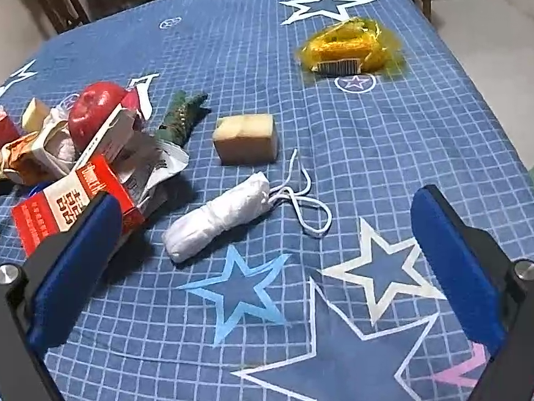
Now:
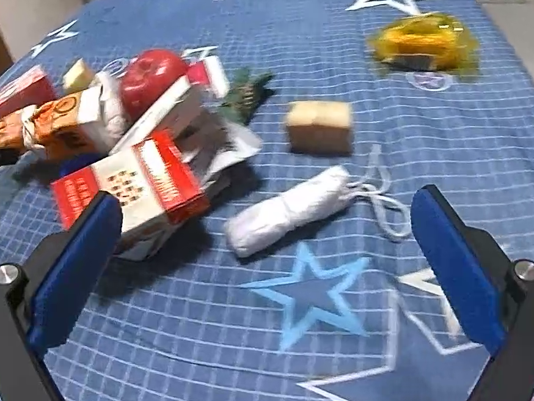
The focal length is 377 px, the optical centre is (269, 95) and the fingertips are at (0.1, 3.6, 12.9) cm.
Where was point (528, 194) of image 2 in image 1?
[454, 181]
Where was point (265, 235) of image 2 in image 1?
[194, 240]
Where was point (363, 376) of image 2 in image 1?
[290, 363]
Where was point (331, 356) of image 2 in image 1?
[261, 346]
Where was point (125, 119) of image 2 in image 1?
[73, 147]
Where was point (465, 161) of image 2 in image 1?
[388, 156]
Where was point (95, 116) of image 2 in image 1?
[47, 147]
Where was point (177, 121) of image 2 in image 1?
[112, 146]
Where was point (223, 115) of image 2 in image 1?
[160, 136]
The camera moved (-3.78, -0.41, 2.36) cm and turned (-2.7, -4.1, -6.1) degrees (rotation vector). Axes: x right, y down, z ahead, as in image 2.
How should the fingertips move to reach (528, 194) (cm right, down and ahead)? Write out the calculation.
Match in image 1: (454, 181)
Lens distortion: too large to triangulate
Estimated depth ≈ 20.3 cm
Right of the camera ≈ 17.4 cm
Down from the camera ≈ 6.6 cm
From the fingertips = (right, down, depth) - fingertips = (17.4, 6.6, 20.3) - (0.1, 3.6, 12.9) = (17.3, 3.0, 7.4) cm
Between the fingers? no
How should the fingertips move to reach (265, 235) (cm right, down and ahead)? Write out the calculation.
Match in image 1: (194, 240)
Lens distortion: too large to triangulate
Estimated depth ≈ 21.4 cm
Right of the camera ≈ -0.3 cm
Down from the camera ≈ 8.3 cm
From the fingertips = (right, down, depth) - fingertips = (-0.3, 8.3, 21.4) - (0.1, 3.6, 12.9) = (-0.4, 4.7, 8.5) cm
Between the fingers? no
